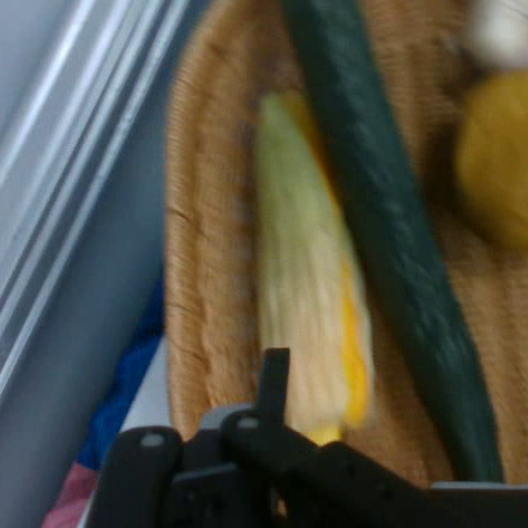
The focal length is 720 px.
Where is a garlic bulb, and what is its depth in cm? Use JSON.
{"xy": [505, 22], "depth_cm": 37.5}
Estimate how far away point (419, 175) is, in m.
0.41
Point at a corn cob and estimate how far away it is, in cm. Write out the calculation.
Location: (304, 299)
Endpoints: (258, 269), (359, 266)
Apparent size = √((359 - 258)² + (269 - 266)²) = 101 px
Actual size ≈ 5.2 cm
Depth = focal length · actual size / apparent size = 720 · 5.2 / 101 = 37.1 cm
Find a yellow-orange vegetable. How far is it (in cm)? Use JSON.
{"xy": [511, 174], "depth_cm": 35.5}
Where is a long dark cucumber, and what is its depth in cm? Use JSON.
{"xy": [389, 215], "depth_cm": 34.0}
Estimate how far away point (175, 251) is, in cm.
35.9
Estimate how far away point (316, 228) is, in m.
0.35
